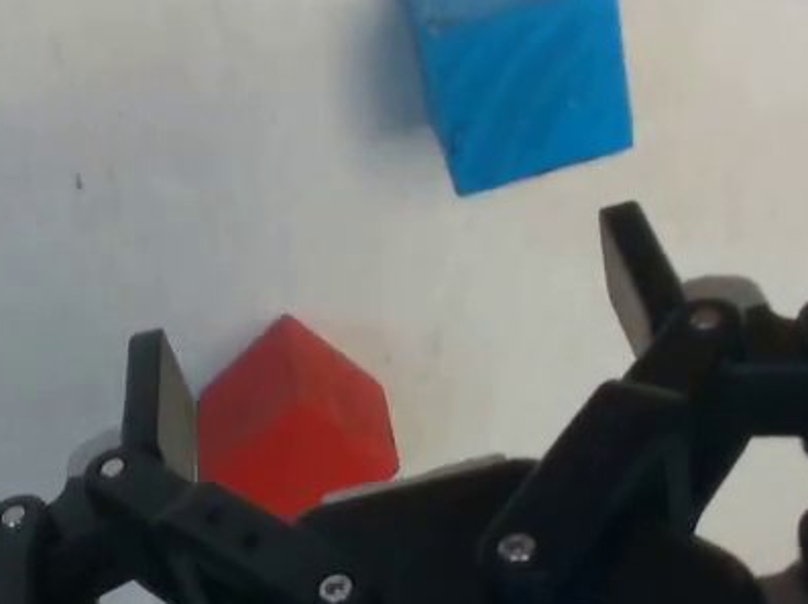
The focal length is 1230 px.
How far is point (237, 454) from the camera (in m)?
0.41
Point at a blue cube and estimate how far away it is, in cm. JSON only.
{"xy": [517, 66], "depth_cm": 32.2}
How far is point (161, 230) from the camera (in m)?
0.41
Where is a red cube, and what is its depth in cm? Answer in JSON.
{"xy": [290, 430], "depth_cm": 39.9}
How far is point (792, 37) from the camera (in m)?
0.37
